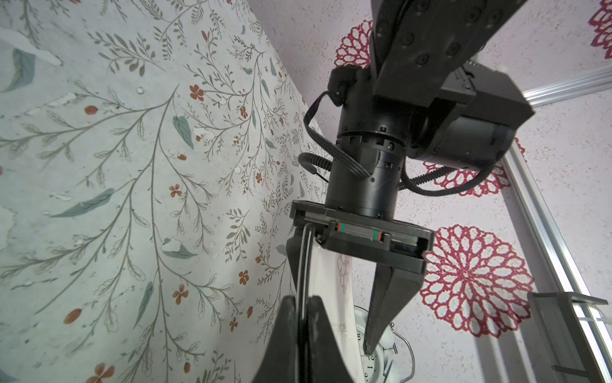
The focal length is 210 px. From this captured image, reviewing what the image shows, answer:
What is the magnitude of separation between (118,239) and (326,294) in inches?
6.15

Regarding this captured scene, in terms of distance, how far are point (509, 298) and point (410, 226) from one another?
44.7 centimetres

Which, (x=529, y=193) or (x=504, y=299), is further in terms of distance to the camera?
(x=529, y=193)

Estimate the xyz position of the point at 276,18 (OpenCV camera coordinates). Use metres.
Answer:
(-0.058, -0.336, 0.457)

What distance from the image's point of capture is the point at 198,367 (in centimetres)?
19.5

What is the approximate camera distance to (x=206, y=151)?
240 millimetres

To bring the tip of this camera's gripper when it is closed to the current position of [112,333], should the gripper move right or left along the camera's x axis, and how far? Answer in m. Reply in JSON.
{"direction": "left", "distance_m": 0.132}

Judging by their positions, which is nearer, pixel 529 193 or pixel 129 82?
pixel 129 82

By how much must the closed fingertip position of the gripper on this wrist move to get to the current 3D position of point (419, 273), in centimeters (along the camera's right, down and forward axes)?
(8.3, 0.7, 5.9)

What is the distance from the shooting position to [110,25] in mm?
174

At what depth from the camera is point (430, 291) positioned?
18.77 inches

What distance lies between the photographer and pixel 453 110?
0.135m

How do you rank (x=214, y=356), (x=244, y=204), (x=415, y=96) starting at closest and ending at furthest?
(x=415, y=96) → (x=214, y=356) → (x=244, y=204)

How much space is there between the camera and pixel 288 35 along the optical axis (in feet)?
1.579

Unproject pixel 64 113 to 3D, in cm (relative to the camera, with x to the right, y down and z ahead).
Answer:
(-15.9, -4.6, 14.2)

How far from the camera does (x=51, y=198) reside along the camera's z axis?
5.18 inches

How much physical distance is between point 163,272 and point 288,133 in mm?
306

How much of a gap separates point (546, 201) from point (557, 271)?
14.7 cm

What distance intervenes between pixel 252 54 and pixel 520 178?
596 mm

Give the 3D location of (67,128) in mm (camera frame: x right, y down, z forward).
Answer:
(-157, -37, 142)

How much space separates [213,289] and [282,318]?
172mm

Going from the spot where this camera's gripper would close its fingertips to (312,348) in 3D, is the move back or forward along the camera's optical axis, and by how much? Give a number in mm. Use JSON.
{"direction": "back", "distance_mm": 26}

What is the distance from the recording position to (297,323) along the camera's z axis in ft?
0.258

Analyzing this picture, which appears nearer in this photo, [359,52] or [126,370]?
[126,370]

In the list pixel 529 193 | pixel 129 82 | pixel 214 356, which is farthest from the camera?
pixel 529 193

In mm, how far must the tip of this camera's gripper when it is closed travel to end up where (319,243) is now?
64

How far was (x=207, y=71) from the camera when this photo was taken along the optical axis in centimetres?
25.9
